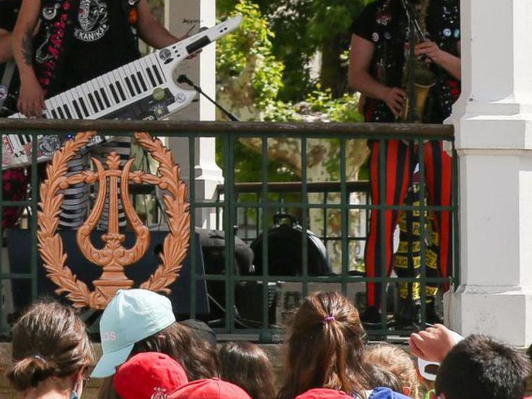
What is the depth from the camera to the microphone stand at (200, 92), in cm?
1603.7
